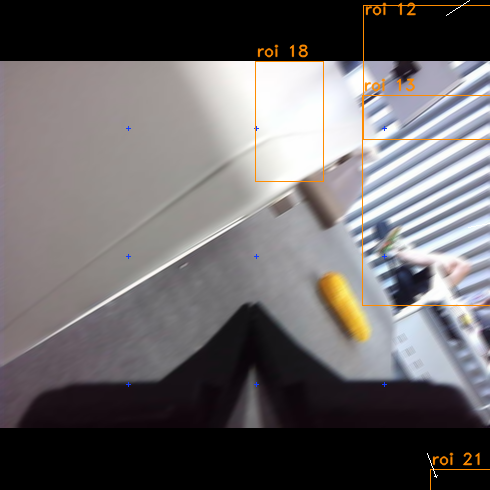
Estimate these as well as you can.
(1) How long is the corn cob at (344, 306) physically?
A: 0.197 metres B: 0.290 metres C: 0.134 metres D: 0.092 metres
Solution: C: 0.134 metres
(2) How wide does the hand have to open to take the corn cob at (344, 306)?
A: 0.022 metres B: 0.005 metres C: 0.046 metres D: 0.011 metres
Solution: C: 0.046 metres
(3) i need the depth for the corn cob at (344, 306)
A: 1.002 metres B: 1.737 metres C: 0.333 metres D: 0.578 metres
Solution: D: 0.578 metres
